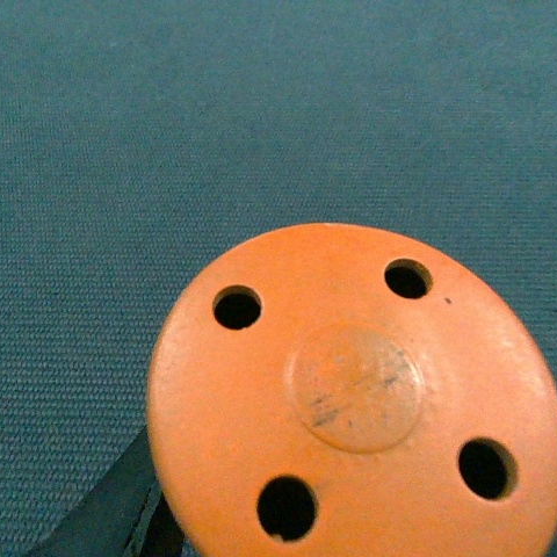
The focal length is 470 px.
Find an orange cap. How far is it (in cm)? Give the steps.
Position in the image: (354, 400)
Endpoints: (149, 390), (556, 390)
Apparent size = 556 - 149 = 407 px
True size ≈ 5.7 cm
Depth = focal length · true size / apparent size = 470 · 5.7 / 407 = 6.6 cm
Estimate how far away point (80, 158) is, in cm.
19.8
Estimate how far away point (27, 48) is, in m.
0.25
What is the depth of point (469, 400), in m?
0.06
